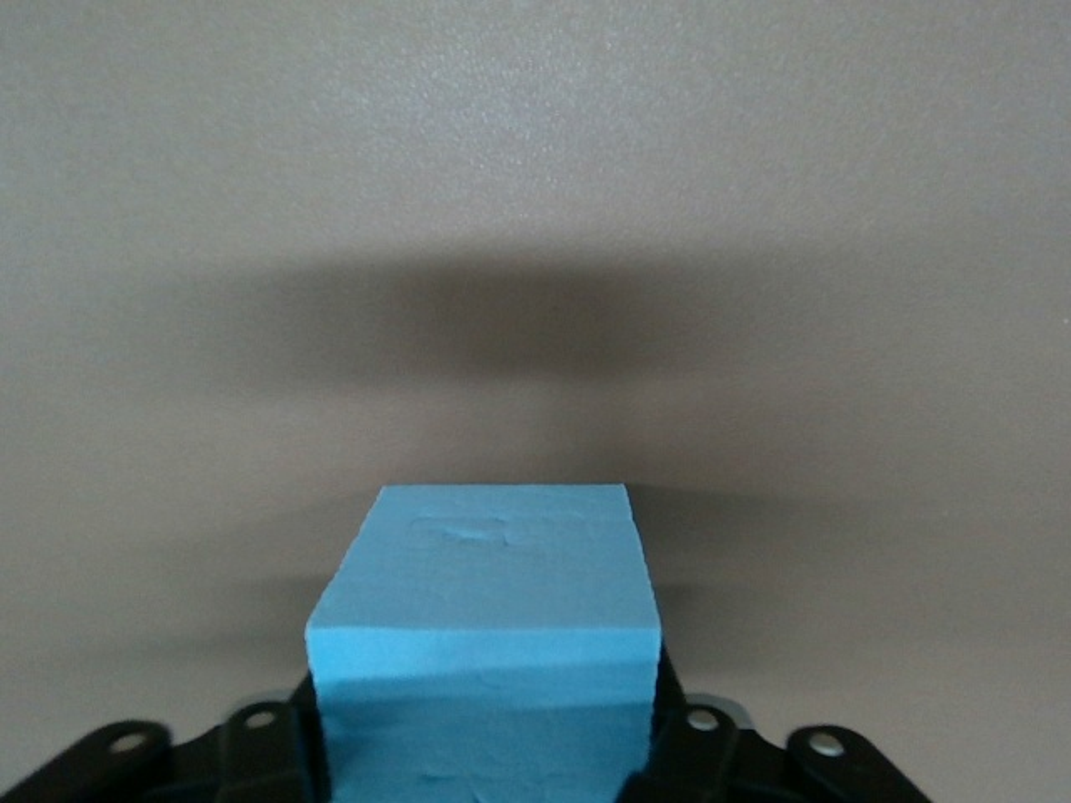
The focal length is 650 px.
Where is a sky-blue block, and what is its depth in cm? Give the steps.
Location: (486, 634)
Opposite edges: (307, 644), (660, 644)
Span in pixels = 660 − 307 = 353 px
Actual span ≈ 6.2 cm
Depth = focal length × actual span ÷ span in pixels = 650 × 6.2 ÷ 353 = 11.4 cm
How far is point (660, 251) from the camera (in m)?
0.147
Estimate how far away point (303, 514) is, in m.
0.167
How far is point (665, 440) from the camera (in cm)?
16.3
